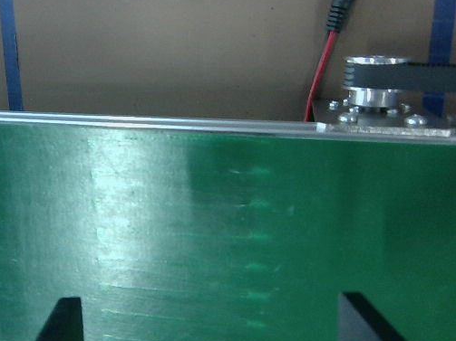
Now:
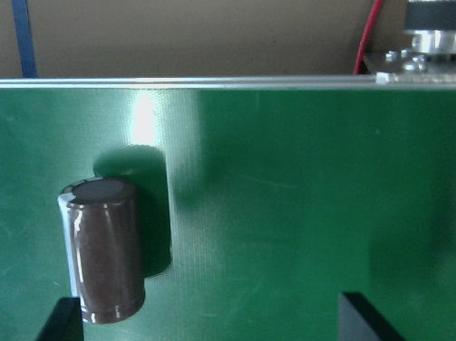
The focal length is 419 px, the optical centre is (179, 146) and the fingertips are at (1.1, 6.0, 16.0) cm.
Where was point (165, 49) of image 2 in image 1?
[144, 88]
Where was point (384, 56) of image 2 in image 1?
[328, 105]
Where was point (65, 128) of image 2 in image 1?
[50, 160]
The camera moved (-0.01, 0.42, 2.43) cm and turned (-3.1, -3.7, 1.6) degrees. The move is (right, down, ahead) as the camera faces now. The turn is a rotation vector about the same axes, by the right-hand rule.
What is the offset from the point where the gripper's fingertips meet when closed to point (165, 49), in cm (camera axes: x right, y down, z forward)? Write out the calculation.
In image 1: (144, 88)
Lens distortion: small
Without the rotation = (144, 88) rotated by (3.1, 3.7, -1.6) degrees = (169, 66)
Shift in y = 66 - 49 = 17 px
Pixels from centre = 66 - 146 = -80 px
Depth = (focal length · move down - pixels from centre · move ahead) / shift = (419 · 0.42 - (-80) · 2.43) / 17 = (175.98 - (-194.4)) / 17 = 370.38 / 17 = 21.8 cm
Right of the camera = (x - centre x) · depth / focal length = (165 - 179) · 21.8 / 419 = -0.7 cm
Down from the camera = (y - centre y) · depth / focal length = (49 - 146) · 21.8 / 419 = -5.0 cm
Offset = (right, down, depth) - fingertips = (-0.7, -5.0, 21.8) - (1.1, 6.0, 16.0) = (-1.8, -11.0, 5.8) cm
Between the fingers? no
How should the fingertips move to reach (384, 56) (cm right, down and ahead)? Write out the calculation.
In image 1: (328, 105)
Lens distortion: small
Without the rotation = (328, 105) rotated by (3.1, 3.7, -1.6) degrees = (359, 76)
Shift in x = 359 - 384 = -25 px
Pixels from centre = 359 - 179 = 180 px
Depth = (focal length · move right - pixels from centre · move ahead) / shift = (419 · (-0.01) - 180 · 2.43) / (-25) = (-4.19 - 437.4) / (-25) = -441.59 / (-25) = 17.7 cm
Right of the camera = (x - centre x) · depth / focal length = (384 - 179) · 17.7 / 419 = 8.7 cm
Down from the camera = (y - centre y) · depth / focal length = (56 - 146) · 17.7 / 419 = -3.8 cm
Offset = (right, down, depth) - fingertips = (8.7, -3.8, 17.7) - (1.1, 6.0, 16.0) = (7.6, -9.8, 1.7) cm
Between the fingers? no
